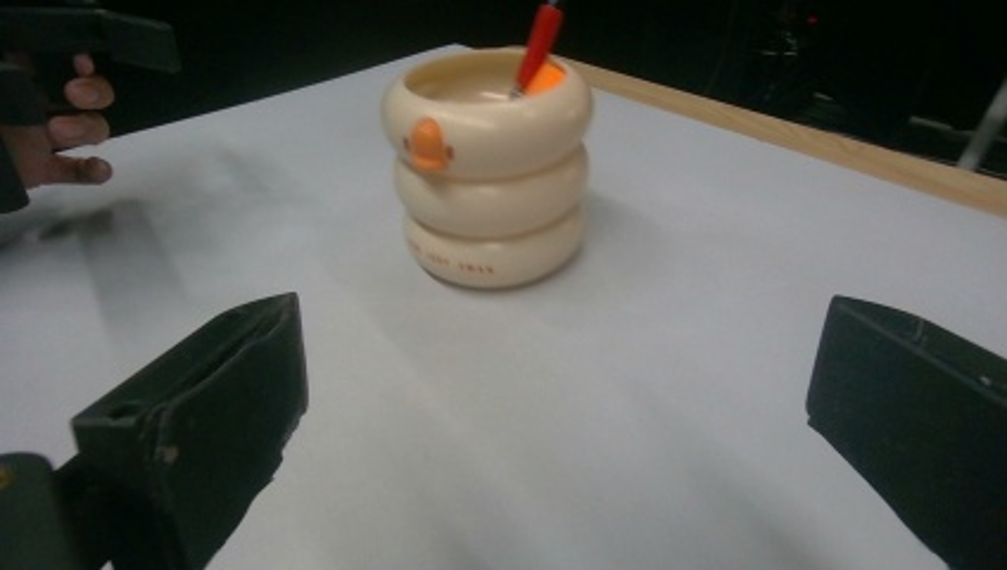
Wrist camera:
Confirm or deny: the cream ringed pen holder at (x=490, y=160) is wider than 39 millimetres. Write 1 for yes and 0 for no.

1

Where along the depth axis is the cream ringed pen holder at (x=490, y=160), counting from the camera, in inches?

8.7 inches.

